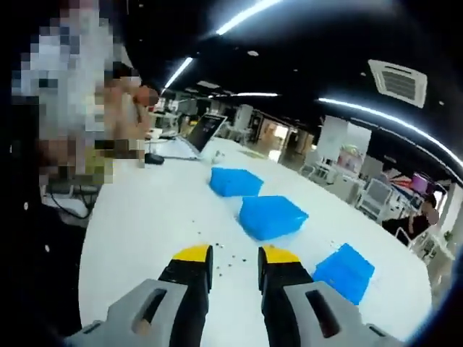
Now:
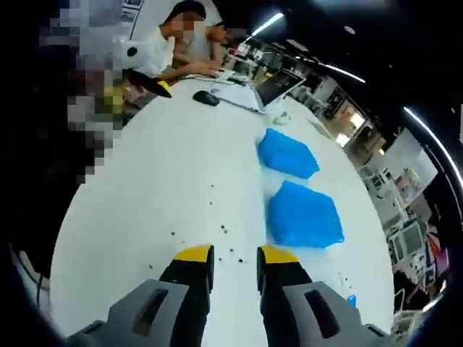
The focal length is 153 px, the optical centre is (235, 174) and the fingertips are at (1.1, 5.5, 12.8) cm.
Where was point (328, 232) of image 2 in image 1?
[294, 217]
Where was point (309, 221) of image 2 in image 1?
[275, 215]
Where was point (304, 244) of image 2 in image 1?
[282, 233]
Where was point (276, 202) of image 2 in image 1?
[244, 214]
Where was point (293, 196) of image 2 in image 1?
[254, 205]
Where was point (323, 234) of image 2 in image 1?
[290, 220]
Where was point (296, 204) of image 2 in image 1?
[259, 209]
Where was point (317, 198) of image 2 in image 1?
[273, 200]
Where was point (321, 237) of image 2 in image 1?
[290, 223]
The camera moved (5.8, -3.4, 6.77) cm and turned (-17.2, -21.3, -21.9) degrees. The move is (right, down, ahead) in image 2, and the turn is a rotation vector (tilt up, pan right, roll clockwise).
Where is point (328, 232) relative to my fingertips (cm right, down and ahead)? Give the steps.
In image 1: (294, 217)
Lens distortion: too large to triangulate
Estimated depth ≈ 24.7 cm
Right of the camera ≈ 18.5 cm
Down from the camera ≈ 11.5 cm
From the fingertips = (right, down, depth) - fingertips = (18.5, 11.5, 24.7) - (1.1, 5.5, 12.8) = (17.4, 6.0, 11.9) cm
Between the fingers? no
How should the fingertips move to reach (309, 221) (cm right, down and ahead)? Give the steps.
In image 1: (275, 215)
Lens distortion: too large to triangulate
Estimated depth ≈ 24.7 cm
Right of the camera ≈ 13.5 cm
Down from the camera ≈ 8.6 cm
From the fingertips = (right, down, depth) - fingertips = (13.5, 8.6, 24.7) - (1.1, 5.5, 12.8) = (12.4, 3.1, 11.9) cm
Between the fingers? no
